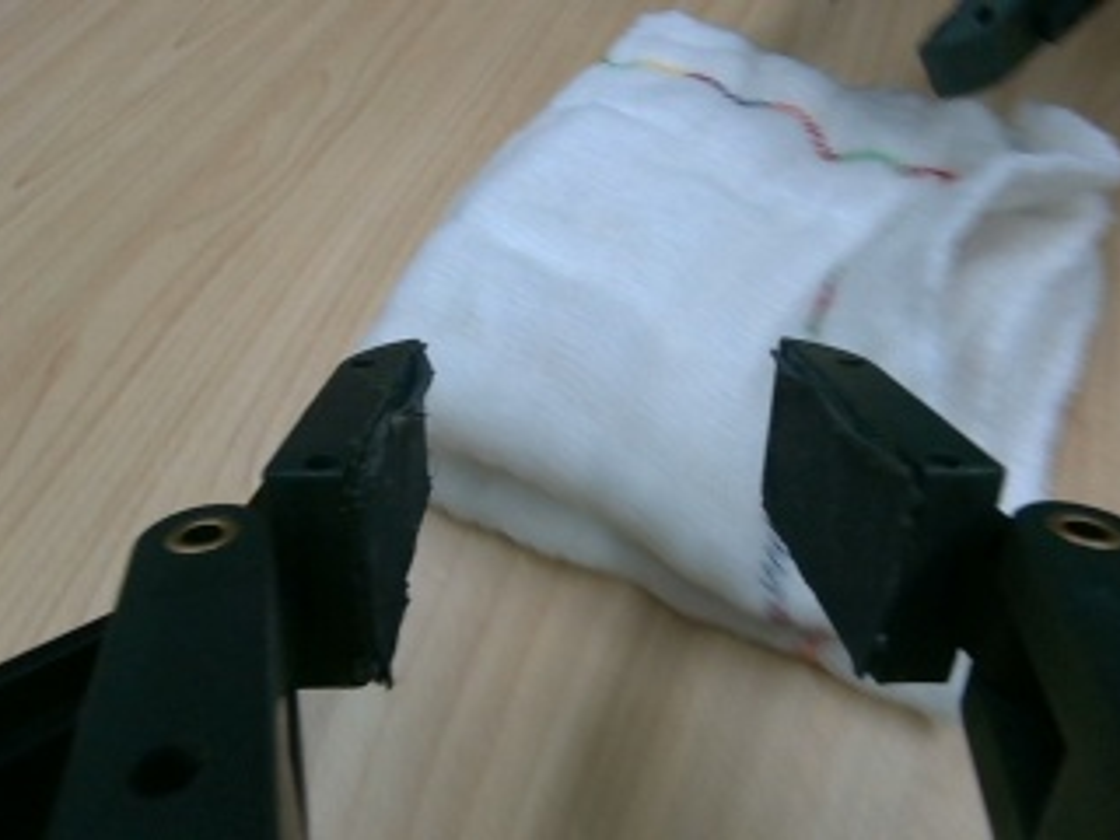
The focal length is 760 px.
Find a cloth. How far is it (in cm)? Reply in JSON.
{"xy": [726, 204], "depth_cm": 16.7}
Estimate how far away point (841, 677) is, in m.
0.143
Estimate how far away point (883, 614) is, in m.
0.079
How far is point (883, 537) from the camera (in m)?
0.078
